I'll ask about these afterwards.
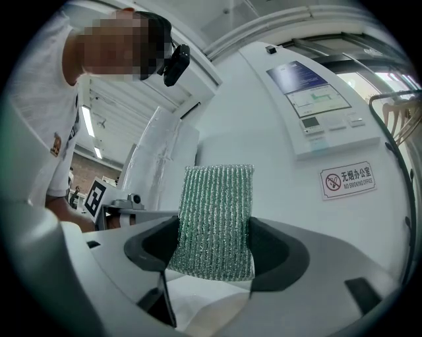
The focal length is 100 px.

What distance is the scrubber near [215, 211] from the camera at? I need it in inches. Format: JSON {"result_in": 3.4}
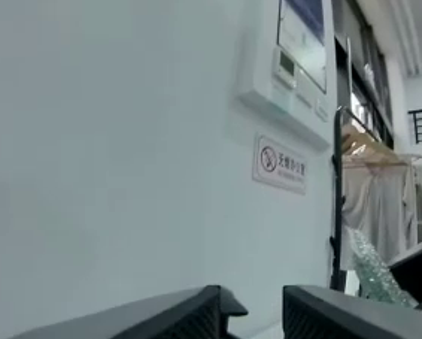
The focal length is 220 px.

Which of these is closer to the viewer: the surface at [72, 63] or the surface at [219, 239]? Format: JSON {"result": "surface at [72, 63]"}
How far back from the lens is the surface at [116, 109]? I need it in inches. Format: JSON {"result_in": 13.1}
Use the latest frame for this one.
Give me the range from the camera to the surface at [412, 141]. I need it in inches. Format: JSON {"result_in": 162.5}
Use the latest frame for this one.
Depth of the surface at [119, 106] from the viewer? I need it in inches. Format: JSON {"result_in": 13.2}
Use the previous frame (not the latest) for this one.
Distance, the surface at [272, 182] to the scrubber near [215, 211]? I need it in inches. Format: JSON {"result_in": 15.5}
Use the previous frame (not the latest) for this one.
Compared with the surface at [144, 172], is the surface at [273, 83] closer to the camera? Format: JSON {"result": false}
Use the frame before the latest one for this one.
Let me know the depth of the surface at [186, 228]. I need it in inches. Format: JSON {"result_in": 3.3}
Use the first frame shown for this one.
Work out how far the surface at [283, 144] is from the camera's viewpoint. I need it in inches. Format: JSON {"result_in": 15.9}
